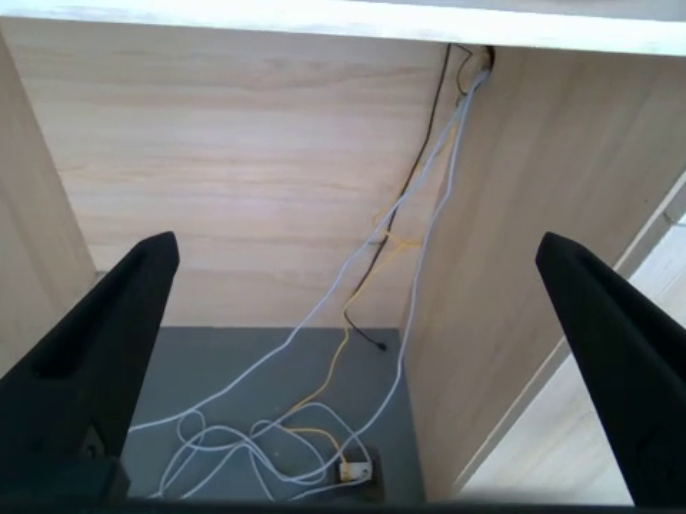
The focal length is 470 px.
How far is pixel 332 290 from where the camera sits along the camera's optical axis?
1139 mm

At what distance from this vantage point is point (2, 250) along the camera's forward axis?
71.7 cm

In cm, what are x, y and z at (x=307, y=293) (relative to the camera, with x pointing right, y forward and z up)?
(-8.3, 114.9, -9.2)

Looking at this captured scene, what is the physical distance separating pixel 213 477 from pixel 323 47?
0.866 metres

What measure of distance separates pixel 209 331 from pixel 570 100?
961 millimetres

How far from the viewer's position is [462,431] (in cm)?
81.0

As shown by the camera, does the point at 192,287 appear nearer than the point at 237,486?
No

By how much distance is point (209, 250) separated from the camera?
40.64 inches

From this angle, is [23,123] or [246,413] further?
[246,413]

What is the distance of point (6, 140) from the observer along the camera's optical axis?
720 millimetres

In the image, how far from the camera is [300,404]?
1094 mm

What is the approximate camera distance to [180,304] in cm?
115.7

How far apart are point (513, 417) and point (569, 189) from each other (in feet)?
1.016

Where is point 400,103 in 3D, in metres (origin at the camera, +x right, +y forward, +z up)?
(0.100, 0.824, 0.262)

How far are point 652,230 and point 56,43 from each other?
823 millimetres

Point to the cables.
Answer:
(299, 429)

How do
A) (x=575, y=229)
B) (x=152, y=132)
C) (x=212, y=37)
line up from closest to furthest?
(x=575, y=229), (x=212, y=37), (x=152, y=132)

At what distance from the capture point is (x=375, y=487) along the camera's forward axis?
0.998 metres
